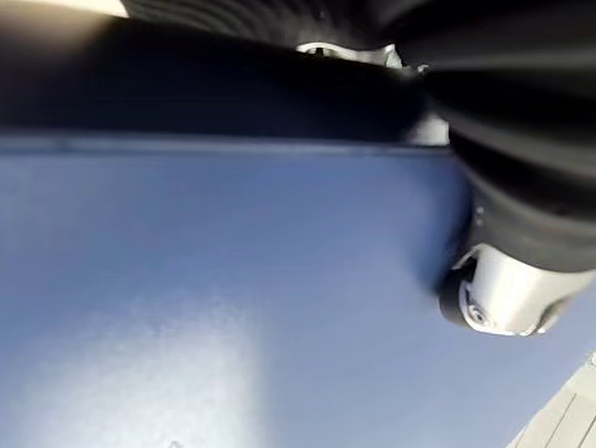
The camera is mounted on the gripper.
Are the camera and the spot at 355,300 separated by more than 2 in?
yes

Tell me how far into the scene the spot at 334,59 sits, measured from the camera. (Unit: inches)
2.9 in

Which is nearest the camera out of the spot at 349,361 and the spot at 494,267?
the spot at 494,267

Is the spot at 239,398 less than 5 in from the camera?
yes

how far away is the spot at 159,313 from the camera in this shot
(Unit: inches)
2.7 in

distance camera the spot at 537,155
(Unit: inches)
2.0 in

